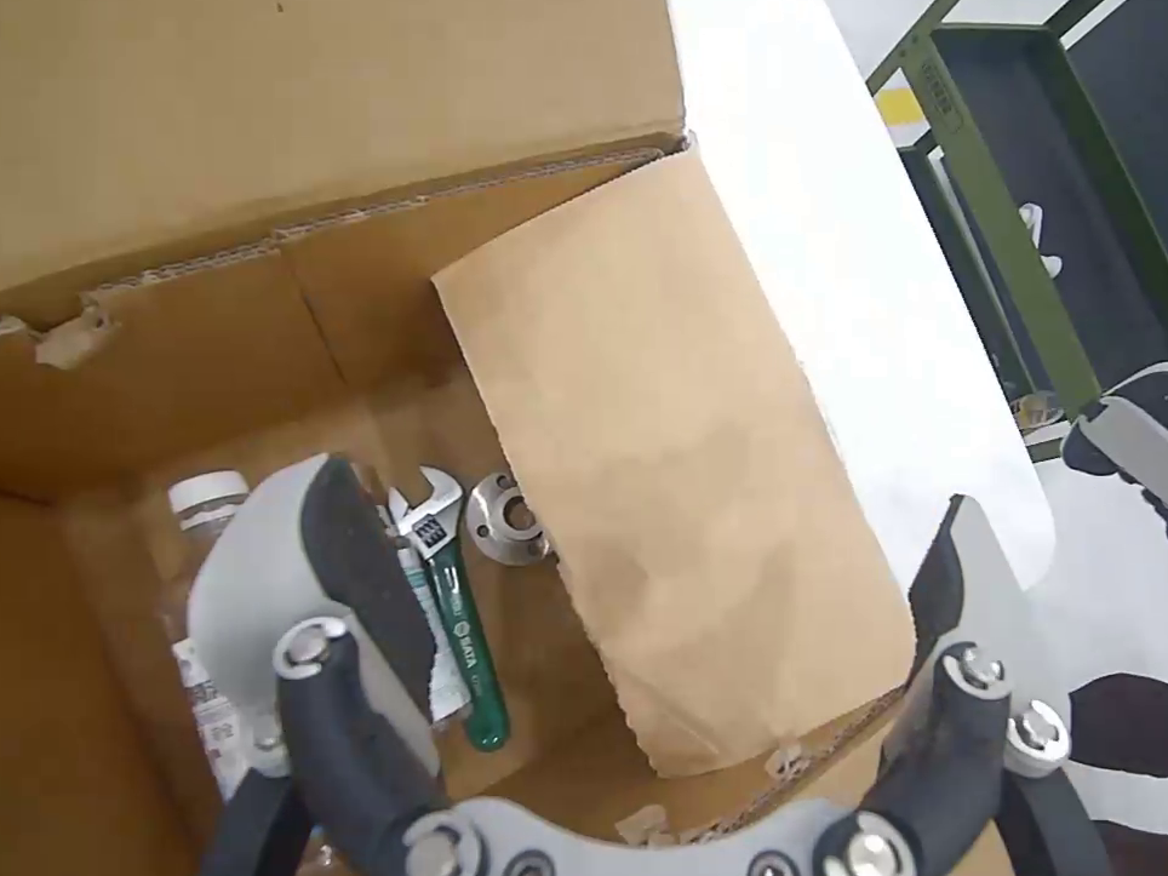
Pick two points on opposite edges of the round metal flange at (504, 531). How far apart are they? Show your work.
True span: about 5.4 cm
Endpoints: (477, 484), (525, 565)
Apparent span = sqrt((525 - 477)^2 + (565 - 484)^2) = 94 px
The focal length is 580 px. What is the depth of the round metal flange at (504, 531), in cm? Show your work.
Distance = focal length * true span / apparent span = 580 * 5.4 / 94 = 33.3 cm
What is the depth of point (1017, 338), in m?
1.119
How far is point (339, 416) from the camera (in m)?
0.311
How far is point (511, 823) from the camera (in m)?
0.060
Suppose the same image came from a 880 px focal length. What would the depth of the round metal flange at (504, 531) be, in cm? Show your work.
Distance = focal length * true span / apparent span = 880 * 5.4 / 94 = 50.6 cm
